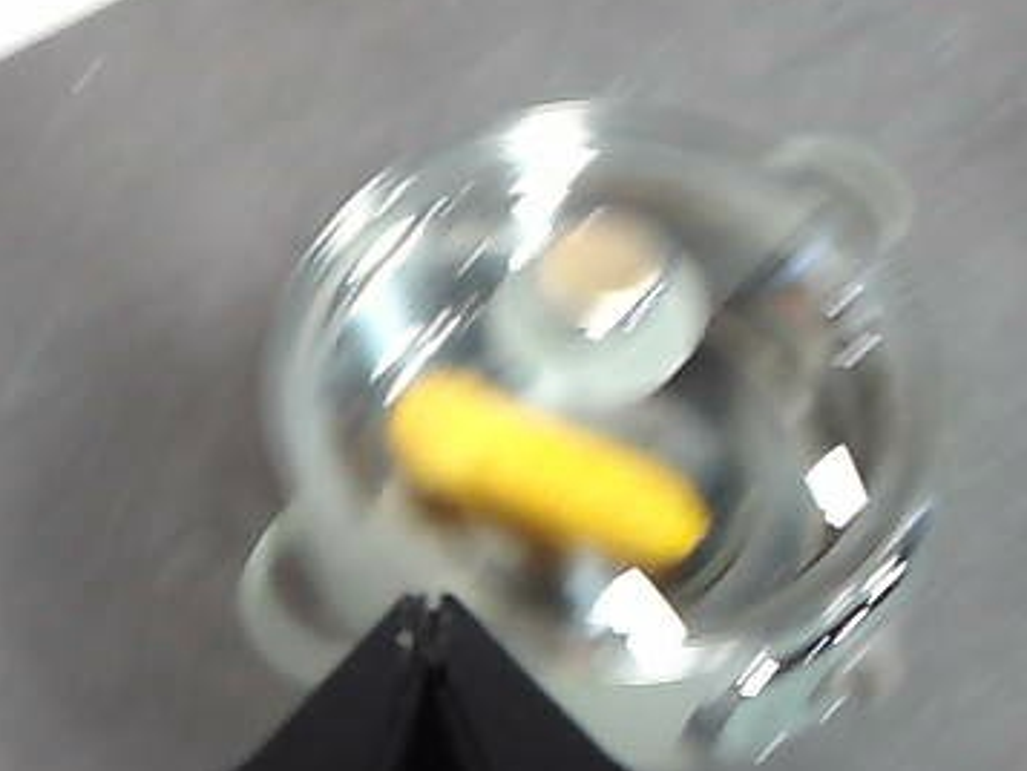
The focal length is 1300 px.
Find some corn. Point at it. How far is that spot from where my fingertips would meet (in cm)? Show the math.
Where the fingertips would meet: at (426, 640), depth ≈ 13.3 cm
Corn: at (545, 470), depth ≈ 51.9 cm
Ahead = object depth - fingertip depth = 51.9 - 13.3 = 38.6 cm
Right of the fingertips ≈ 4.7 cm
Down from the fingertips ≈ 1.1 cm
Distance = √(ahead² + right² + down²) = √(38.6² + 4.7² + 1.1²) = 38.9 cm
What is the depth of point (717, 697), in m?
0.437
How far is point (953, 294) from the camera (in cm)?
64.8
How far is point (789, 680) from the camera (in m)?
0.435
